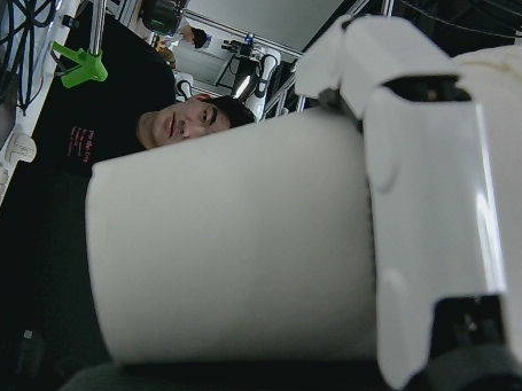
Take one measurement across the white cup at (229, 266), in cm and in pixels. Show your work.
Physical size ≈ 5.2 cm
Opposite edges: (227, 131), (232, 360)
Apparent size = √((232 − 227)² + (360 − 131)²) = 229 px
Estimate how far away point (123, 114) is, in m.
1.316
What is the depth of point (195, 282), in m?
0.108
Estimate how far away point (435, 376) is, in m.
0.073
